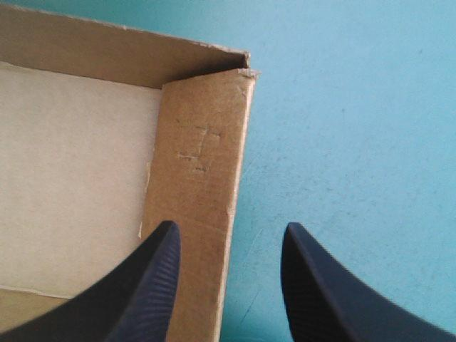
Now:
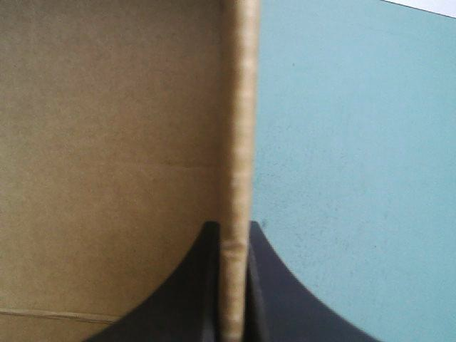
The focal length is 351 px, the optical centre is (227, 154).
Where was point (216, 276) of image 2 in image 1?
on the gripper
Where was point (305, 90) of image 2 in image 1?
[426, 95]
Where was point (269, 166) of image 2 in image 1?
[350, 202]
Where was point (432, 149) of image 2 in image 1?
out of view
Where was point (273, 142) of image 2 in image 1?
[363, 167]
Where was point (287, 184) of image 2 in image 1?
[371, 232]
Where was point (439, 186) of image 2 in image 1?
out of view
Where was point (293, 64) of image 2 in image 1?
[417, 51]
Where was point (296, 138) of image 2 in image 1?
[397, 167]
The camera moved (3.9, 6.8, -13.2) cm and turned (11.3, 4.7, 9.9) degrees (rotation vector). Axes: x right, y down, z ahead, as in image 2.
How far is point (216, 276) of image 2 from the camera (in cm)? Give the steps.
Match in image 1: it moves with the camera, so can't triangulate
Estimated depth ≈ 8.7 cm
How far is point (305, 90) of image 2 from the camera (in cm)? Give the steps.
Match in image 1: (426, 95)
Lens distortion: small
With the camera's turn undone = (426, 95) rotated by (-11.3, -4.7, -9.9) degrees = (380, 137)
Shift in x = 380 - 305 = 75 px
Pixels from centre = 380 - 227 = 153 px
Depth = (focal length * move right - pixels from centre * move ahead) / shift = (351 * 3.9 - 153 * (-13.2)) / 75 = (1368.9 - (-2019.6)) / 75 = 3388.5 / 75 = 45.2 cm
